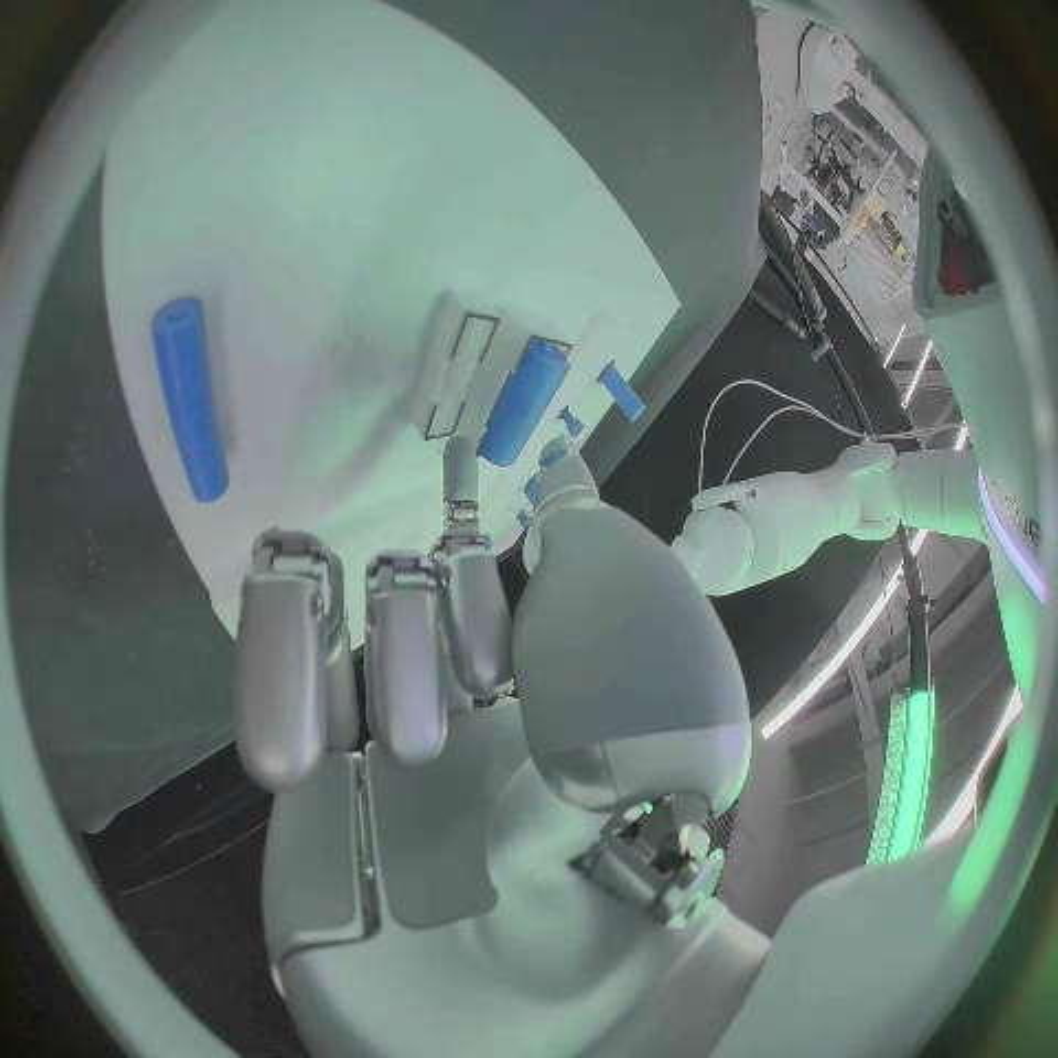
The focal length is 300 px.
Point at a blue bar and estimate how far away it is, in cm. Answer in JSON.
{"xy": [525, 400], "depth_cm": 14.1}
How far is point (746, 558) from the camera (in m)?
0.285
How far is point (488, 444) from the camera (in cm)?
15.9
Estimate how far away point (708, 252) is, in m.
0.211
